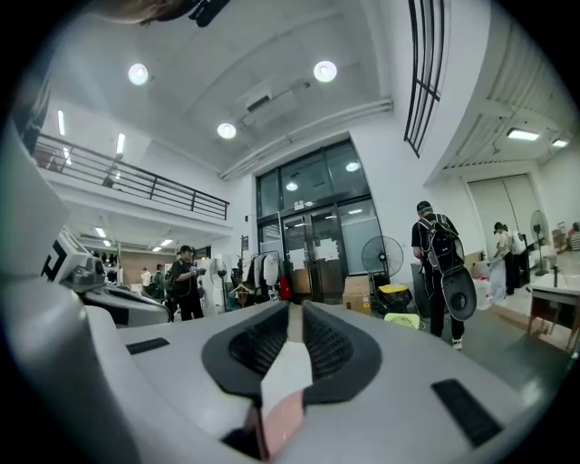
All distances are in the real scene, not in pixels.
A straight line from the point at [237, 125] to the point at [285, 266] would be 4.99 m long.
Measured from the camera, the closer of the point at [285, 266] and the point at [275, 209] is the point at [285, 266].
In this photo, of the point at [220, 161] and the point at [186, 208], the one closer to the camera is the point at [186, 208].
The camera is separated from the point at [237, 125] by 3.79 m.
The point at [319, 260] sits 3.69 m from the camera.
